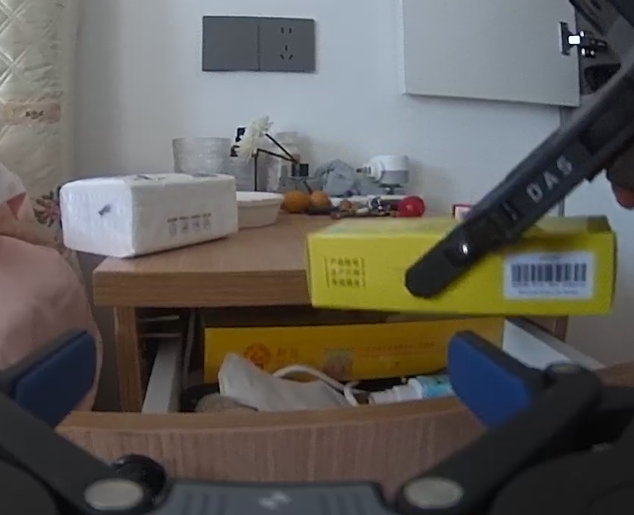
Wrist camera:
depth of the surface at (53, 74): 60.3 cm
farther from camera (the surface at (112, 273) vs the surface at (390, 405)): The surface at (112, 273)
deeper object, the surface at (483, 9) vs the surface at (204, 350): The surface at (483, 9)
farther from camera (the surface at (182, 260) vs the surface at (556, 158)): The surface at (182, 260)
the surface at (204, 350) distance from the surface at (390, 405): 21.2 cm
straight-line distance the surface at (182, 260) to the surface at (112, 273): 5.6 cm
